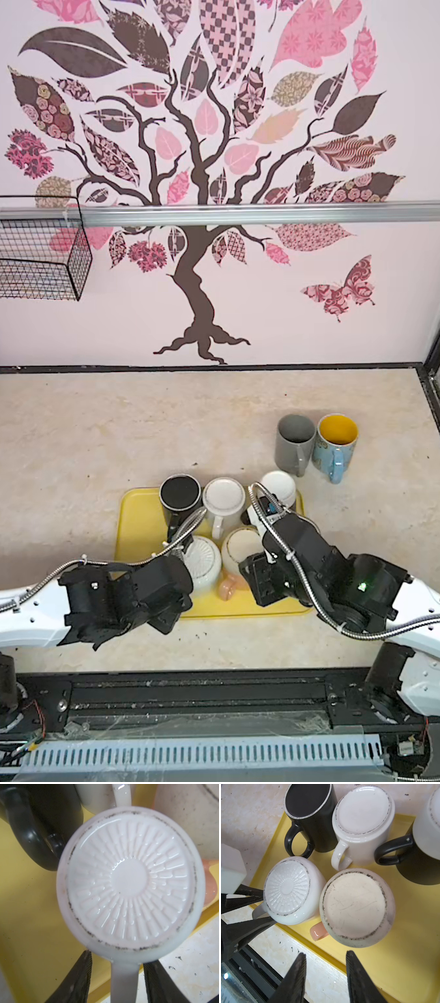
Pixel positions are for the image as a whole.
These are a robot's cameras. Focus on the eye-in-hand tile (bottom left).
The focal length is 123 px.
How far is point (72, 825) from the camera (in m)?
0.142
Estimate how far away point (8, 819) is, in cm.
8.1
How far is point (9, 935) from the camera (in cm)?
15.1
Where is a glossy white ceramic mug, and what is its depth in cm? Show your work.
Pixel: (130, 879)
Opposite edges: (92, 817), (169, 952)
Size in pixels = sqrt((169 - 92)**2 + (952 - 817)**2) = 155 px
True size ~ 8.6 cm
Depth = focal length * true size / size in pixels = 123 * 8.6 / 155 = 6.8 cm
